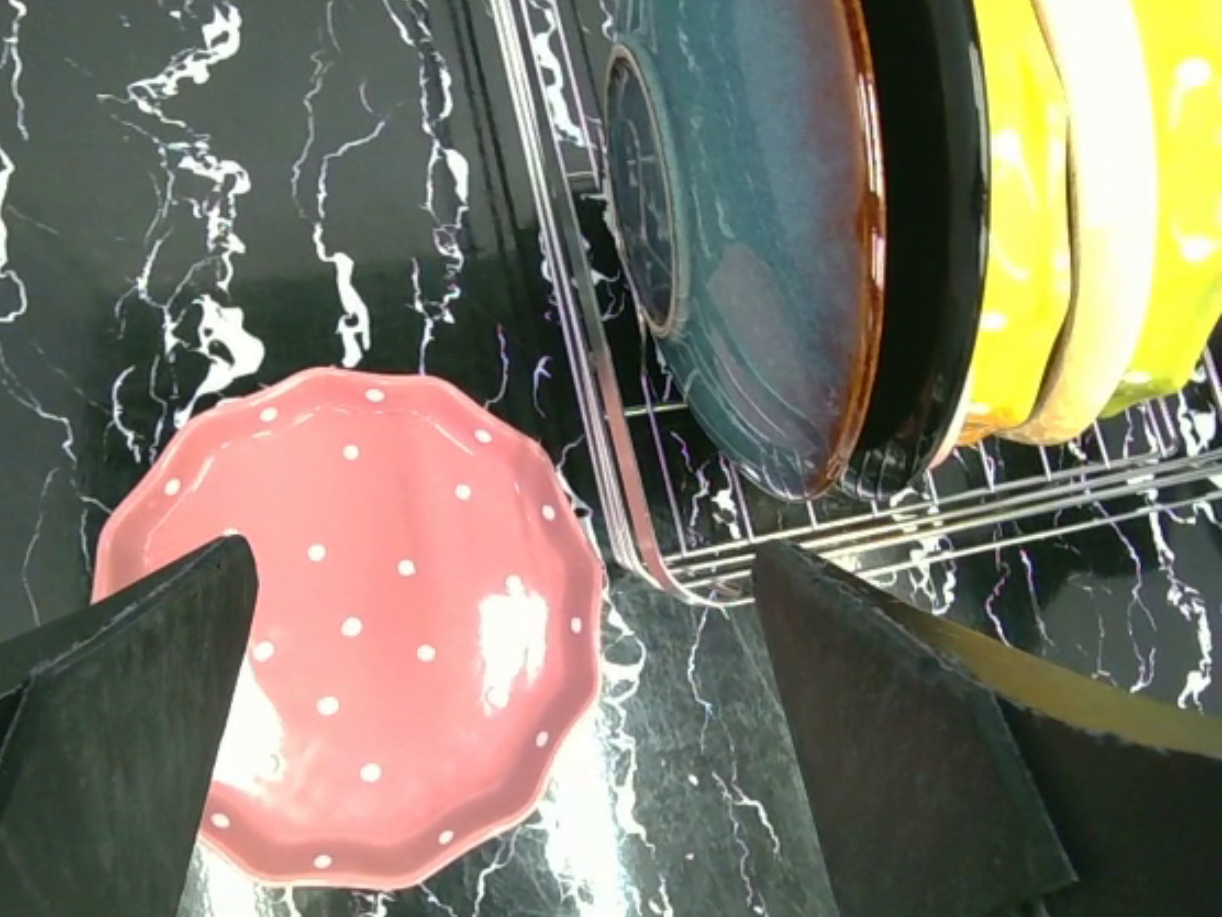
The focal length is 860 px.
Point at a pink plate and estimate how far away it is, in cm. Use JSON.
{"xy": [418, 674], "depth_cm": 34.0}
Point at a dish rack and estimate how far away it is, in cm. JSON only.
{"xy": [686, 524], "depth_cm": 38.0}
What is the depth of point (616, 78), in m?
0.270
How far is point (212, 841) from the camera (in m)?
0.305
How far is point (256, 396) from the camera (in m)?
0.341
